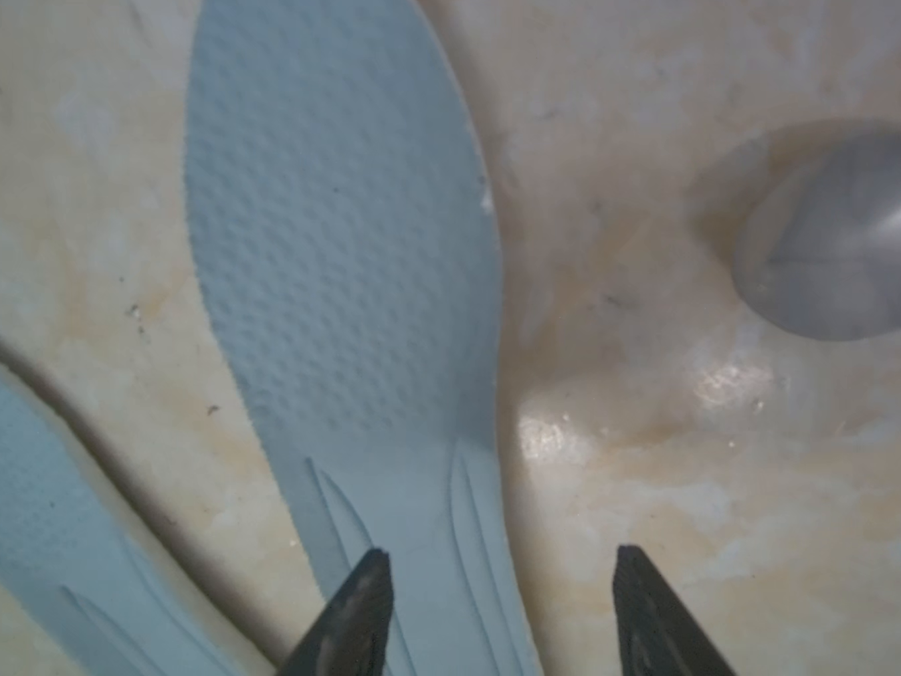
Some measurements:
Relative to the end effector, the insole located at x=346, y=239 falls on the left.
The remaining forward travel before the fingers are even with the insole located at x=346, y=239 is 4 cm.
